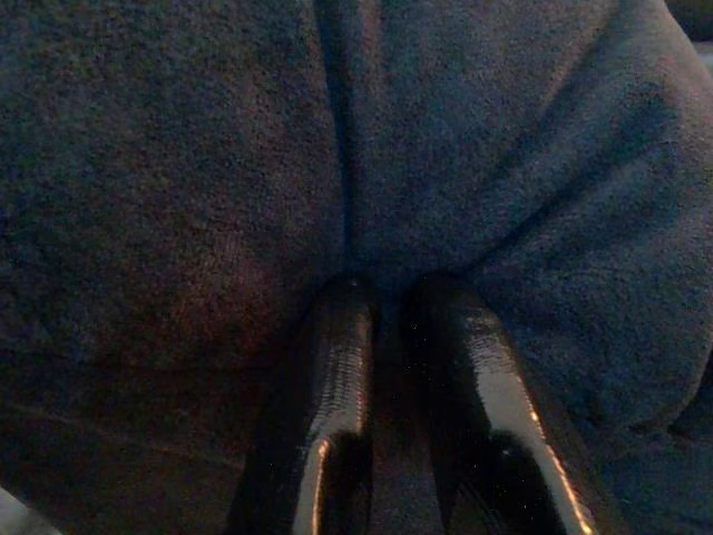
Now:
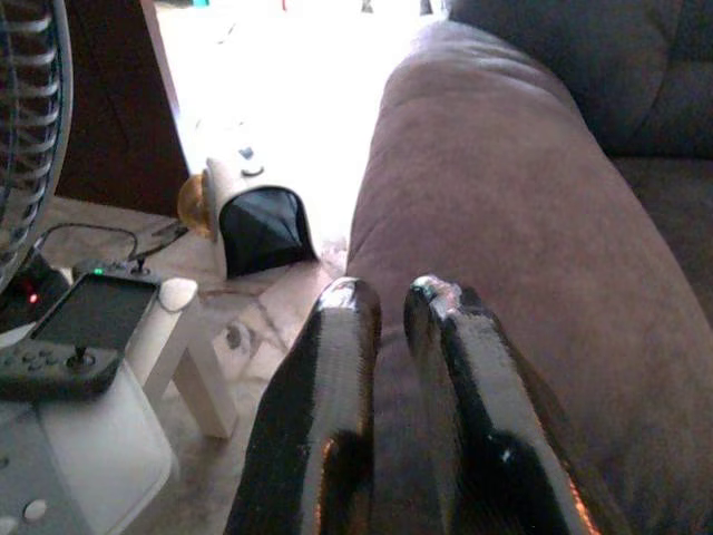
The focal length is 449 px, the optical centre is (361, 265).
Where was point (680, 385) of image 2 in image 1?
out of view
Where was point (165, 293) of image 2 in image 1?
out of view
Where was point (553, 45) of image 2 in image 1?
out of view
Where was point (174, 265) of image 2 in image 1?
hidden
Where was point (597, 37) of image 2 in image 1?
out of view
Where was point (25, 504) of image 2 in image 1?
out of view
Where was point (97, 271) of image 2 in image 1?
out of view
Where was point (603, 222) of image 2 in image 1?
out of view
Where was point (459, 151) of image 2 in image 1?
out of view
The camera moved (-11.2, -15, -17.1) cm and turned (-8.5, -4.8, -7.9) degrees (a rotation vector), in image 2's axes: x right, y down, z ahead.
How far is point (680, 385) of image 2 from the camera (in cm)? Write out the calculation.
Match in image 1: out of view, so can't triangulate
Depth ≈ 23.1 cm
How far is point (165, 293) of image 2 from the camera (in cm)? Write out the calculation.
Match in image 1: out of view, so can't triangulate
Depth ≈ 52.4 cm
